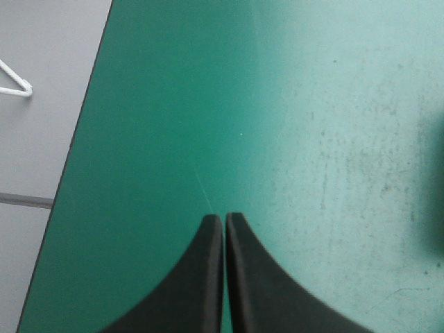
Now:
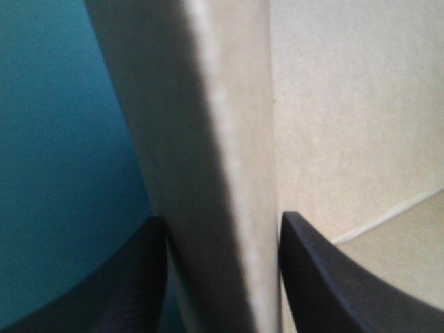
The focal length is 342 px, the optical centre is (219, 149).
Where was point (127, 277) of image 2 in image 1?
on the gripper
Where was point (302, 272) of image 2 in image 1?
on the gripper
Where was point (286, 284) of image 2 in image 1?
on the gripper
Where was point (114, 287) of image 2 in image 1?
on the gripper
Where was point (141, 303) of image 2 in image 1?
on the gripper
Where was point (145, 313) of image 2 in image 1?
on the gripper
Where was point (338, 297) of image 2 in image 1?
on the gripper
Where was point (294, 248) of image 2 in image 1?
on the gripper
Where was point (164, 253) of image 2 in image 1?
on the gripper
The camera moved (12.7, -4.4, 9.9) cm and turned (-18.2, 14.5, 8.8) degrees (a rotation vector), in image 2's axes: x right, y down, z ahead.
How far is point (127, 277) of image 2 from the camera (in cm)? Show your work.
Match in image 1: it moves with the camera, so can't triangulate
Estimated depth ≈ 7.9 cm
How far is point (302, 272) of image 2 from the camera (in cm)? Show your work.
Match in image 1: it moves with the camera, so can't triangulate
Estimated depth ≈ 9.3 cm
